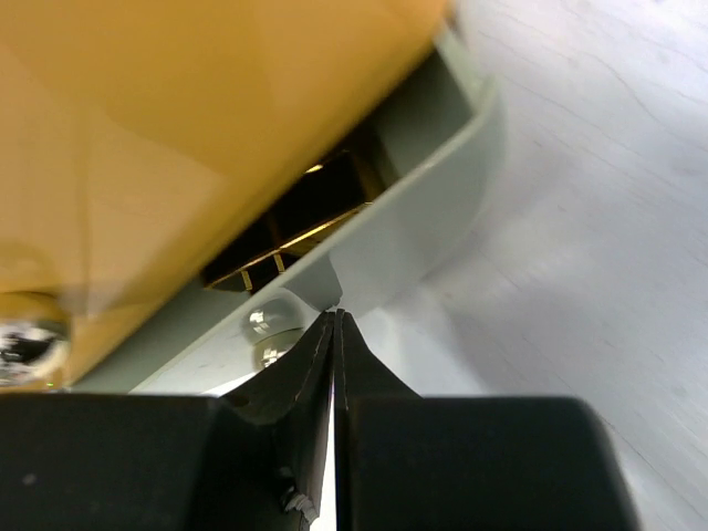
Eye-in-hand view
- 0.08 m: is the spot at [468, 314] farther than that from the camera? Write 1 for yes and 0 for no.
= 1
- How much distance lies between the spot at [468, 314] and the spot at [589, 403], point to point? Measure in metres.
= 0.051
- Tell me the distance from the viewpoint to the spot at [509, 314]. Measure in metres.
= 0.160
- please estimate depth for the spot at [652, 366]
Measure in metres.
= 0.132
- What distance separates the spot at [652, 66] from the camera? Measure in metres.
= 0.131
- distance camera the spot at [459, 393]
Measure in metres.
= 0.174
- How much distance separates the camera from the spot at [589, 403]? Measure in metres.
= 0.144
